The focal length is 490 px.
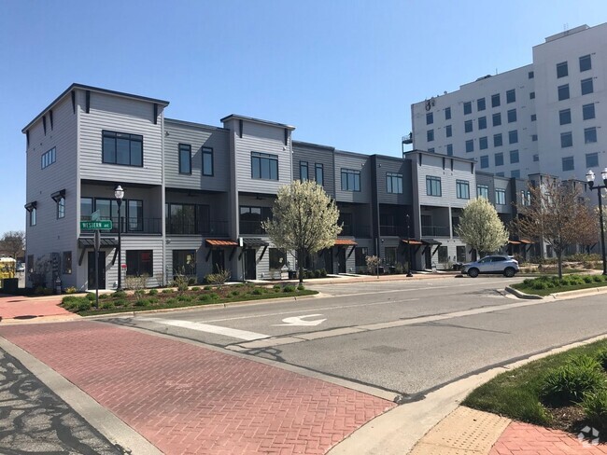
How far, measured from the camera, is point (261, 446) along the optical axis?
4.82 meters

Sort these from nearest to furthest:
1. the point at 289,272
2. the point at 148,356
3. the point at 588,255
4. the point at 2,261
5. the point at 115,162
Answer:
1. the point at 148,356
2. the point at 115,162
3. the point at 289,272
4. the point at 2,261
5. the point at 588,255

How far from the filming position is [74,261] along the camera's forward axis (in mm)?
28172

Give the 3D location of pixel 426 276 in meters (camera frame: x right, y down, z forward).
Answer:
(10.21, 4.08, 41.00)

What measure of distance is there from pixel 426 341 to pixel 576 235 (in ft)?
81.6

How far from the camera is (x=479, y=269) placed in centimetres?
3906

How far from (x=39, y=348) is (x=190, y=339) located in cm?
322

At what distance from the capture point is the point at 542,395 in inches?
222

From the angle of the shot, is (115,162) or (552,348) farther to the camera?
(115,162)

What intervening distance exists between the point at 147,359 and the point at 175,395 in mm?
2691

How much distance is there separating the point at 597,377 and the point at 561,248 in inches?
957

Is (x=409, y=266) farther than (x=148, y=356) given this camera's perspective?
Yes

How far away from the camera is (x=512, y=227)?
2173 inches

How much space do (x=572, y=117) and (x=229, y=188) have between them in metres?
59.2

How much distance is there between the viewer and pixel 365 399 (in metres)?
6.29

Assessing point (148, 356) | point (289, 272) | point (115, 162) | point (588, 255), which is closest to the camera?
point (148, 356)

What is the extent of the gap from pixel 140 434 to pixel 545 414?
4.24m

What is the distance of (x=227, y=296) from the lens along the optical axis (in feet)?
69.1

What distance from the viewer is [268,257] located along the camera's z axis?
36812mm

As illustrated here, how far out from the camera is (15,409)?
20.4 ft

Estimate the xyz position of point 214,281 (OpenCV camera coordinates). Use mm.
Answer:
(-5699, 3432, 31516)

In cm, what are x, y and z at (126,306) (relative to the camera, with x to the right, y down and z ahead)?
(-663, 296, 1848)

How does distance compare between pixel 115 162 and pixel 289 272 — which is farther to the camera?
pixel 289 272
